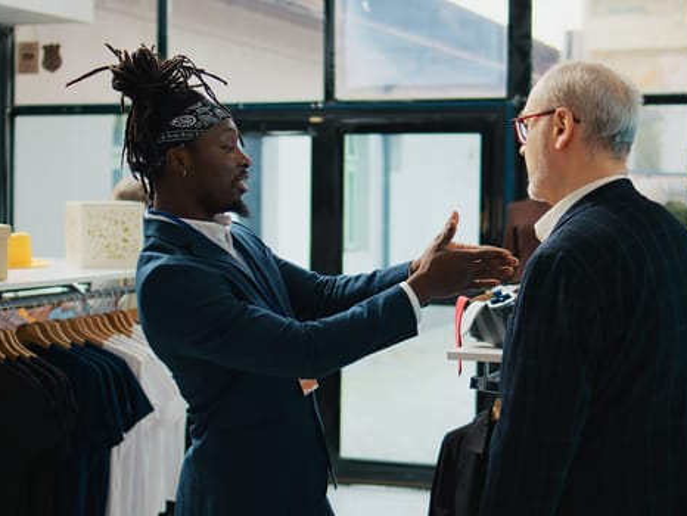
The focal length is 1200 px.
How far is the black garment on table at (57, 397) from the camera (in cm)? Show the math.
Endpoints: (31, 357), (69, 456)
Physical size: about 34.9 cm
Size in the image = sqrt((69 - 31)^2 + (456 - 357)^2) = 106 px
Distance from the camera = focal length * physical size / size in the image = 1200 * 34.9 / 106 = 395.1 cm
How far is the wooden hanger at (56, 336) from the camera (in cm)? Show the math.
Endpoints: (45, 321), (66, 348)
Physical size: about 12.0 cm
Size in the image = sqrt((66 - 45)^2 + (348 - 321)^2) = 34 px
Distance from the camera = focal length * physical size / size in the image = 1200 * 12.0 / 34 = 423.5 cm
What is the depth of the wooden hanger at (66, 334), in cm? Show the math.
Endpoints: (43, 323), (85, 341)
Physical size: about 16.5 cm
Size in the image = sqrt((85 - 43)^2 + (341 - 323)^2) = 46 px
Distance from the camera = focal length * physical size / size in the image = 1200 * 16.5 / 46 = 430.4 cm
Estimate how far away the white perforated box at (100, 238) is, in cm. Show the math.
Endpoints: (65, 235), (142, 235)
Physical size: about 31.1 cm
Size in the image = 142 - 65 = 77 px
Distance from the camera = focal length * physical size / size in the image = 1200 * 31.1 / 77 = 484.7 cm
